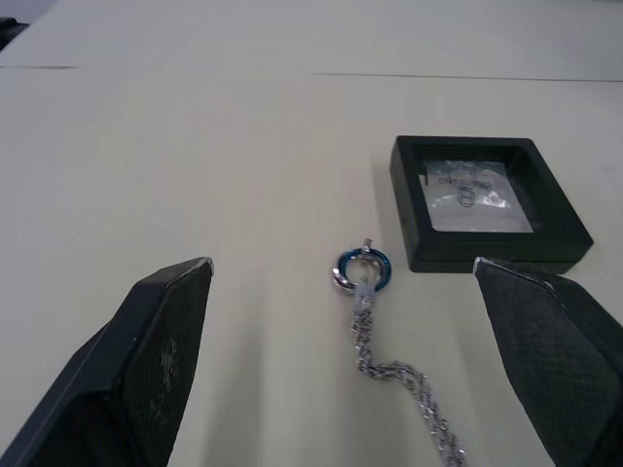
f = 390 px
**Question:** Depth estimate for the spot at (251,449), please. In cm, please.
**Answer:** 12.3 centimetres

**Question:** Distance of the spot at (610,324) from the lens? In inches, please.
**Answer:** 2.5 inches

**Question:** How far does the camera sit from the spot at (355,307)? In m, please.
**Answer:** 0.145 metres

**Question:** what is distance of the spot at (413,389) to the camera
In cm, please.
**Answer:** 13.2 centimetres

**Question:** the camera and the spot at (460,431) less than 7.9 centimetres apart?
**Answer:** No

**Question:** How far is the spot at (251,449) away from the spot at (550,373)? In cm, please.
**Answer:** 9.4 centimetres

